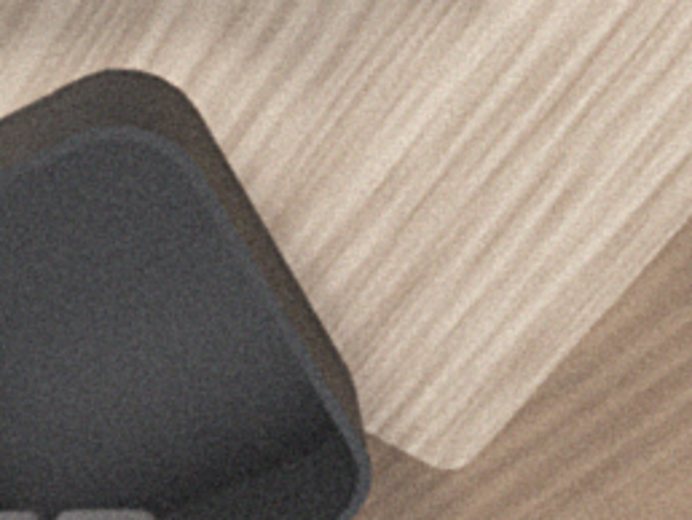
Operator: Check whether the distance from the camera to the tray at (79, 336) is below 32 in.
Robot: Yes.
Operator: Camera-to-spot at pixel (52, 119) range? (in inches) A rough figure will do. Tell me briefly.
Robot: Roughly 17 in.
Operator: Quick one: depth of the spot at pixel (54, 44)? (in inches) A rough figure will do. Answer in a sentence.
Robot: The camera is 18 in from the spot at pixel (54, 44).
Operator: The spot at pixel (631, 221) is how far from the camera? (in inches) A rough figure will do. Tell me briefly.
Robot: Close to 20 in.
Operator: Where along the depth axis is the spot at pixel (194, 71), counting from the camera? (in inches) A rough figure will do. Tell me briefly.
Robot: Looks like 18 in.
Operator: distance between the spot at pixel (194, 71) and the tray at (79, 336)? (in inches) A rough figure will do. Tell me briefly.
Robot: Roughly 4 in in a straight line.
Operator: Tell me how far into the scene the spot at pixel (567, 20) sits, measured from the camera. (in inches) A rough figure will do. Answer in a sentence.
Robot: That's 18 in.
